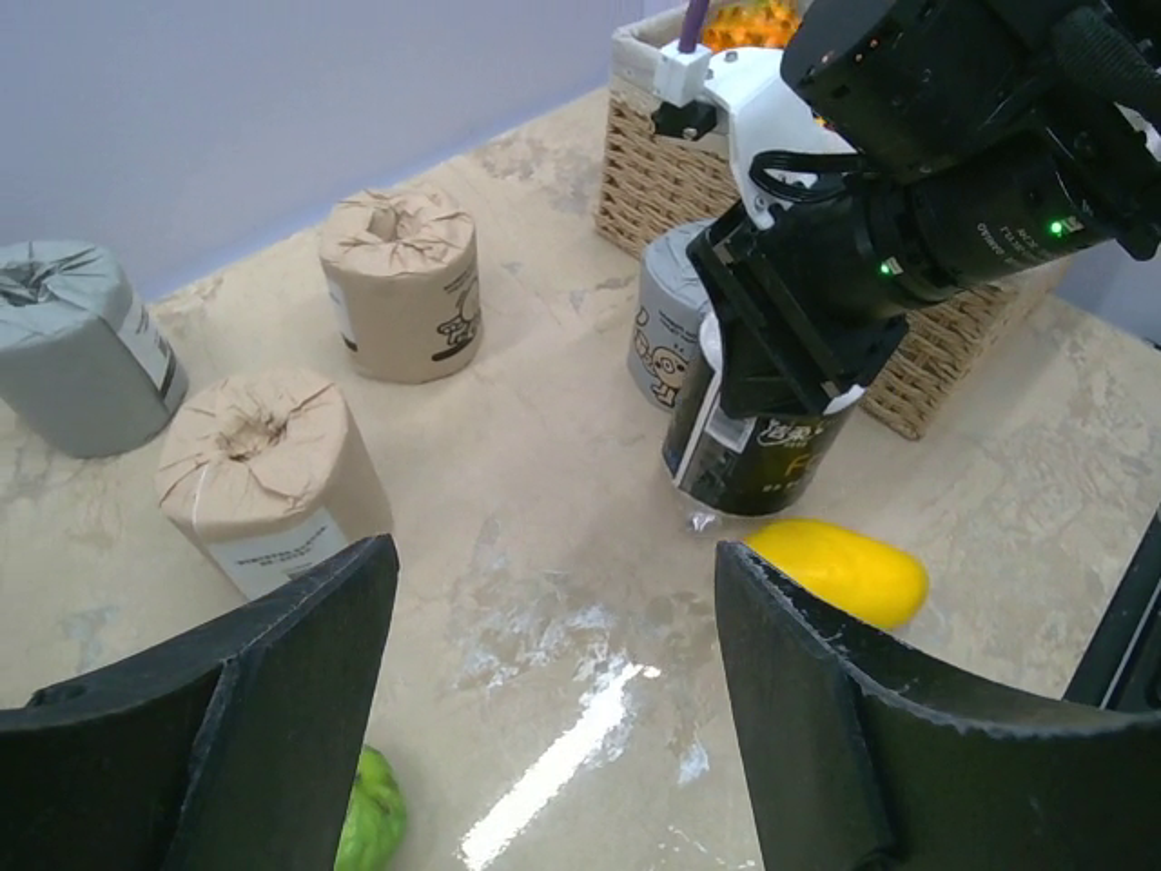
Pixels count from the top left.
width (the tan roll located at x=396, y=253): 4.0 inches
the yellow fruit located at x=857, y=572 distance to camera: 16.0 inches
farthest of the green fruit located at x=376, y=812 and the grey roll located at x=91, y=372: the grey roll
